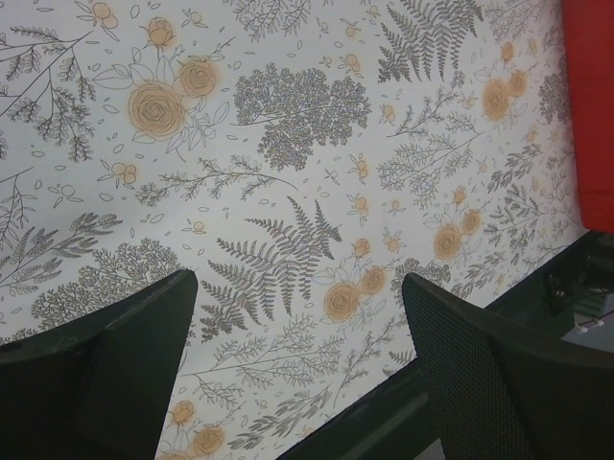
Euclidean the surface at <276, 74>–the surface at <522, 313>	17.4 inches
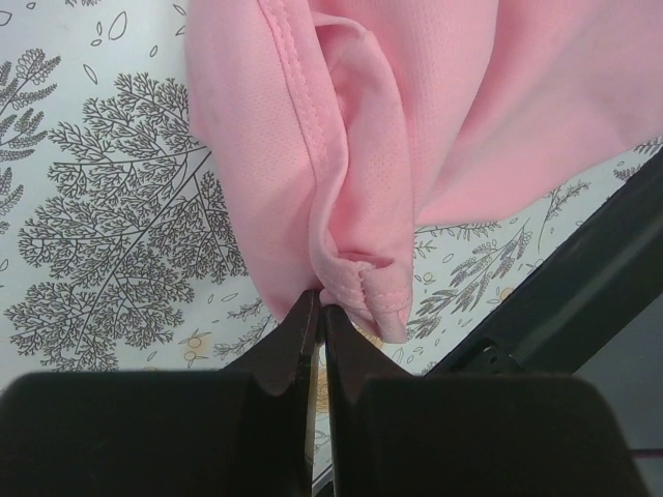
Euclidean the surface at <184, 208>–the surface at <597, 311>	12.1 inches
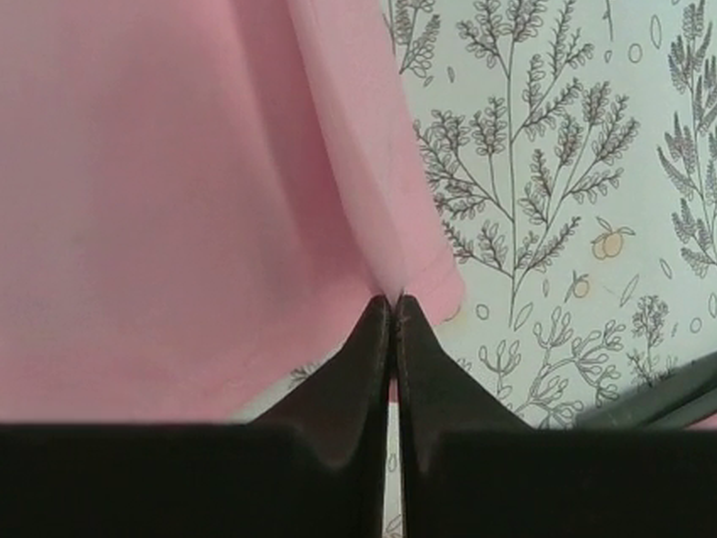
Euclidean the surface at <552, 105>–the surface at <678, 325>	4.4 inches
